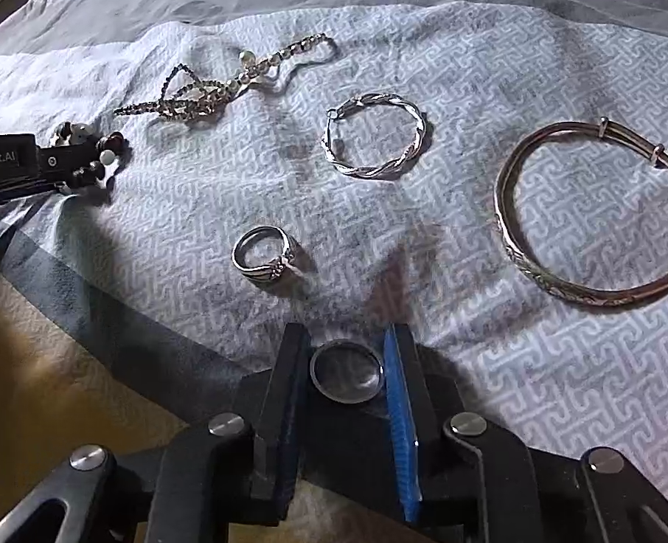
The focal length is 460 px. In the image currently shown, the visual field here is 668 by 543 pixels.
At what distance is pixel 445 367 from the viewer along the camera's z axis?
0.108 metres

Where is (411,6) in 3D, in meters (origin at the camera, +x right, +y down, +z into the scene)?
(0.038, -0.131, 0.196)

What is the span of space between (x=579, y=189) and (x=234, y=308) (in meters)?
0.111

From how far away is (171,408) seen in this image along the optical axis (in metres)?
0.119

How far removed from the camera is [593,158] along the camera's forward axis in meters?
0.129

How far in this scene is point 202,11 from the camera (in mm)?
285

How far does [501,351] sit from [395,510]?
0.152 ft

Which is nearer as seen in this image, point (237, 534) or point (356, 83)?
point (237, 534)

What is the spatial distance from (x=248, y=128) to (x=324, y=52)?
2.25 inches

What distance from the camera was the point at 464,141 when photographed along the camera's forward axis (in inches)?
5.79

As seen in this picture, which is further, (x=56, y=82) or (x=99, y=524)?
(x=56, y=82)

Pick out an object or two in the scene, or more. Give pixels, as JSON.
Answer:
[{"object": "plain silver band ring", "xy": [346, 369]}]

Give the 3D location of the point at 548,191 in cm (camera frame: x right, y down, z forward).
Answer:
(6.6, -2.4, 12.8)

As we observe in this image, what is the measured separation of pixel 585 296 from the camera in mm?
108

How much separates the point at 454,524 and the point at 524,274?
72 mm

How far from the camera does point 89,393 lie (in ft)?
0.425

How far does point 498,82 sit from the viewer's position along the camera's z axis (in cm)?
15.5

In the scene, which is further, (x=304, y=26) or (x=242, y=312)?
(x=304, y=26)
